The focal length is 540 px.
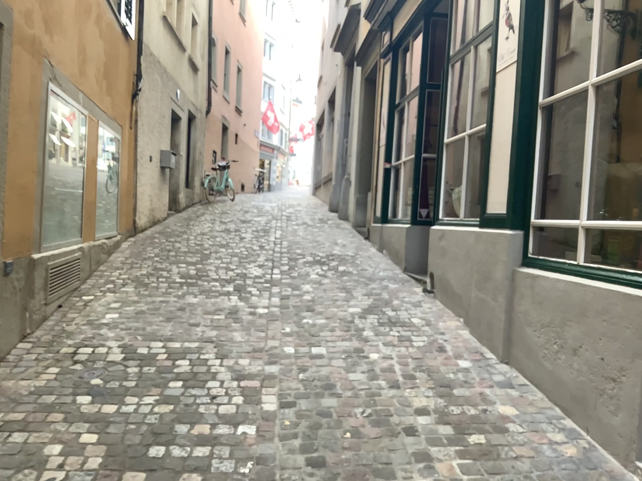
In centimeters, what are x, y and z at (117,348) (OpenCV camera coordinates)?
(-129, 70, 353)

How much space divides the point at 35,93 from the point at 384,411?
9.79 feet

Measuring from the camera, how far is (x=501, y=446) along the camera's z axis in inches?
96.7

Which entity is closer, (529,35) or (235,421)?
(235,421)

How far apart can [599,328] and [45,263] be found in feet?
11.9

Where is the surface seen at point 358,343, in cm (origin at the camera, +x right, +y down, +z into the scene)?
(30, 71, 376)

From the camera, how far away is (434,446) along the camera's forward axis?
2455 mm

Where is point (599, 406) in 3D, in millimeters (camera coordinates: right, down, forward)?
(1313, 765, 2500)

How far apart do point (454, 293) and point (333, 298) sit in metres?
1.07

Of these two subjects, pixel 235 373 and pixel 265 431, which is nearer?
pixel 265 431

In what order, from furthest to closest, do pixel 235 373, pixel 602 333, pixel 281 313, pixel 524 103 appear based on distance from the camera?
pixel 281 313
pixel 524 103
pixel 235 373
pixel 602 333

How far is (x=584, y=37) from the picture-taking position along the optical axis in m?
3.13

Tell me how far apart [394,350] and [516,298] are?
0.86m

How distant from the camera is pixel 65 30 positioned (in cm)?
422

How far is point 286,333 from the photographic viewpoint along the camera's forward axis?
12.9 ft

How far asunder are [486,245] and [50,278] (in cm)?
327

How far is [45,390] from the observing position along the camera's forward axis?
2885 millimetres

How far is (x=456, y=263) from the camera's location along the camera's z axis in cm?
448

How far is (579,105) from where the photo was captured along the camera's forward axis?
10.5ft

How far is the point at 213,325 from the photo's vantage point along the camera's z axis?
4.03 metres

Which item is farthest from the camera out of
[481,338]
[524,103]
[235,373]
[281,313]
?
[281,313]

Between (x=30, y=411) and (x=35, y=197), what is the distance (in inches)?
63.7

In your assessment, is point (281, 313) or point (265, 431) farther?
point (281, 313)
